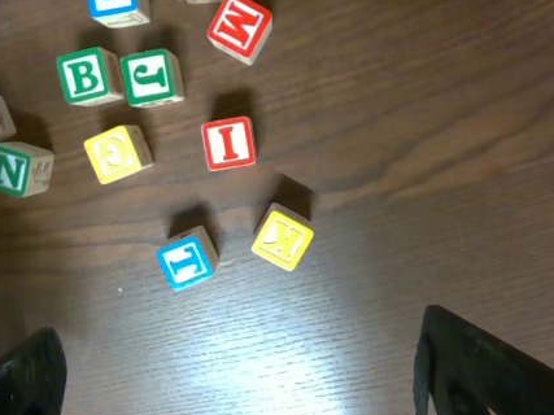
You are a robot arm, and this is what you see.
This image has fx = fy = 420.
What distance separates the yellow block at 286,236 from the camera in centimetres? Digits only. 26.7
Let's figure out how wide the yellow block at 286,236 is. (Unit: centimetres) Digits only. 3.1
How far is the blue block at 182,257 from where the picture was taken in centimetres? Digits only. 27.6
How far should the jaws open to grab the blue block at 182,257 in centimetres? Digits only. 3.1
